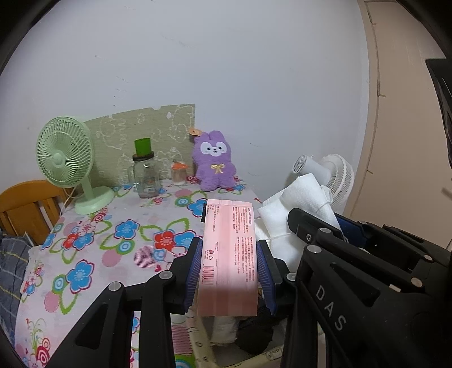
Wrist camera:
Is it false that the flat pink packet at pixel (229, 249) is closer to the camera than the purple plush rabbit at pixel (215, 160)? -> no
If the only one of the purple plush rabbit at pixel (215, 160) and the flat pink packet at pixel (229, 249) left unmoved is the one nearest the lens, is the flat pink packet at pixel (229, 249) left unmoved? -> yes
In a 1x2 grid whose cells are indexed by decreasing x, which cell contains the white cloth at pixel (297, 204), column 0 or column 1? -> column 0
